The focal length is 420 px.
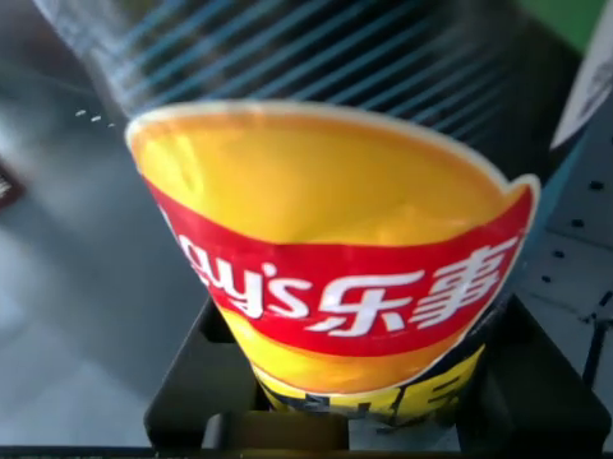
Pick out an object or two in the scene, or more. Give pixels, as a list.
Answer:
- chip can (340, 255)

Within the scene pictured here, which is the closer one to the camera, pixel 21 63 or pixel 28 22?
pixel 28 22

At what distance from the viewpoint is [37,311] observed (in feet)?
1.072

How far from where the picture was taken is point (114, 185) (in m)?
0.415

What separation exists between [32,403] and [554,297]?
0.332 meters

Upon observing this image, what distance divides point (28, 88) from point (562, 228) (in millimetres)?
532

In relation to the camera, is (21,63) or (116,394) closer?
(116,394)

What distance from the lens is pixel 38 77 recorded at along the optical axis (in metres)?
0.437

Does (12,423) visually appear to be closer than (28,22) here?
Yes

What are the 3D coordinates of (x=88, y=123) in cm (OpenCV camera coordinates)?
(-23.7, -11.6, 46.2)

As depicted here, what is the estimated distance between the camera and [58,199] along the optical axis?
41.7 centimetres

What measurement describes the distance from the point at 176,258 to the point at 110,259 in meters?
0.061

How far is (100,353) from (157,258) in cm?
8.2

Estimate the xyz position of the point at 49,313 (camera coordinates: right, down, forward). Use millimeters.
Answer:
(-196, 64, 323)

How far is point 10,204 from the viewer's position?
0.388 meters

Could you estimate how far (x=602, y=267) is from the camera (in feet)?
0.668

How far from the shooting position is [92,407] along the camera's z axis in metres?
0.264

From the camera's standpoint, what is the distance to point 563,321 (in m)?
0.240
